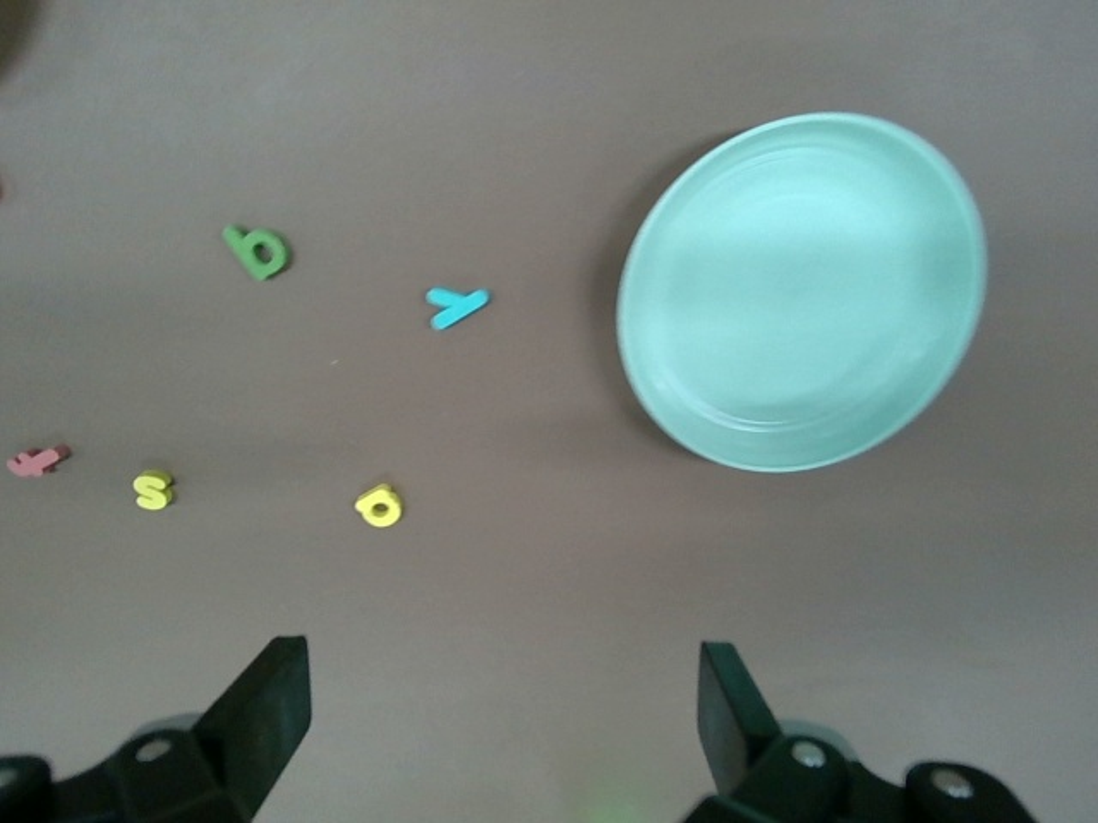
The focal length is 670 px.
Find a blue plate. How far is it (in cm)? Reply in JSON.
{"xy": [802, 292], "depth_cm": 37.9}
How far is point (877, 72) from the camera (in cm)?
34.1
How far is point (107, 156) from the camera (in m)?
0.351
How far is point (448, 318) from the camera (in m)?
0.380
